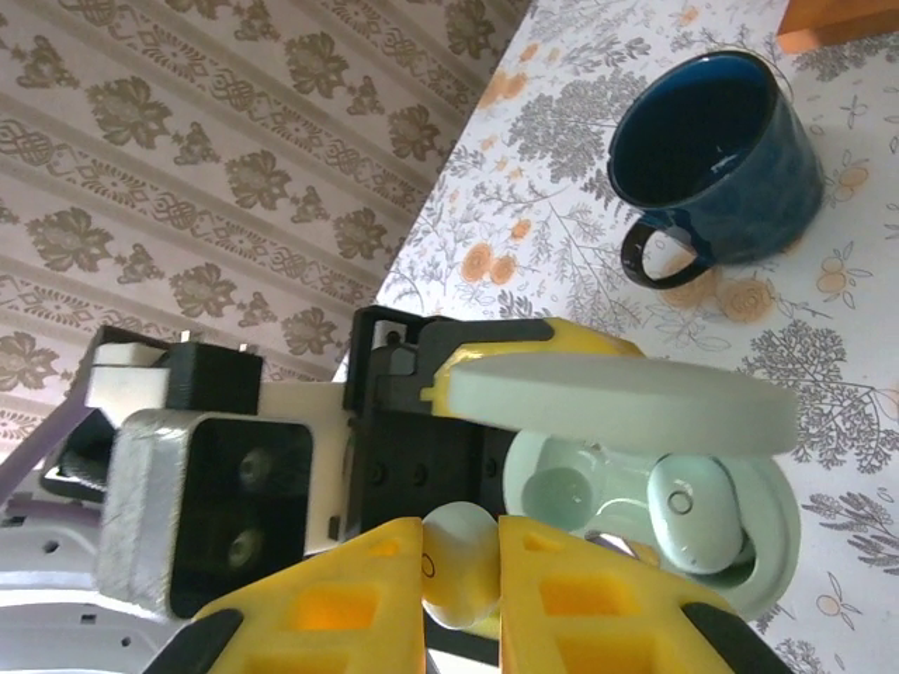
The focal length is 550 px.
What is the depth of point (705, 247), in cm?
30.9
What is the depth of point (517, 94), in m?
0.56
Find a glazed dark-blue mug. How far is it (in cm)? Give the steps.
Pixel: (717, 162)
Edge pixels: (673, 69), (737, 263)
Span in pixels = sqrt((737 - 673)^2 + (263 - 69)^2) = 204 px
Actual span: about 11.4 cm
Distance from the camera = focal length * actual span / span in pixels = 550 * 11.4 / 204 = 30.7 cm
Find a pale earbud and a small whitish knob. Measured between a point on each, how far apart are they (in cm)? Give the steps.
Pale earbud: at (691, 497), depth: about 9.6 cm
Small whitish knob: at (460, 560), depth: about 8.7 cm
Offset across the image: about 4.1 cm
Depth offset = 9.6 - 8.7 = 0.9 cm
Straight-line distance = sqrt(offset across the image^2 + depth offset^2) = sqrt(4.1^2 + 0.9^2) = 4.2 cm
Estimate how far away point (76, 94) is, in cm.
50.8
